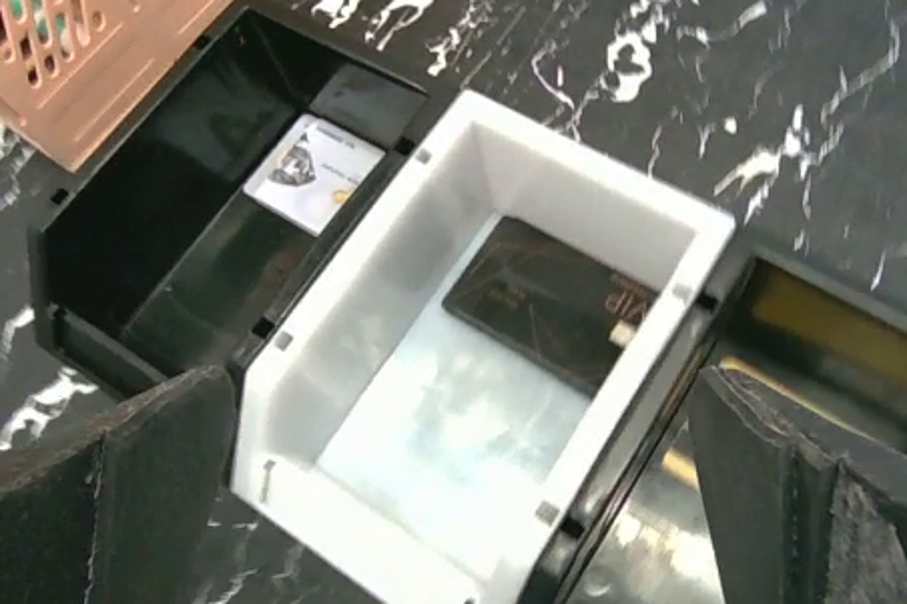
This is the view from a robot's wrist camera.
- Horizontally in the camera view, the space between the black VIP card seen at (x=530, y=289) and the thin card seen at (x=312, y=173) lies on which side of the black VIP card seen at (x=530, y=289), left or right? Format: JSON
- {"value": "left"}
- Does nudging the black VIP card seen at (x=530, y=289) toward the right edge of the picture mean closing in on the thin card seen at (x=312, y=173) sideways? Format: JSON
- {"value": "no"}
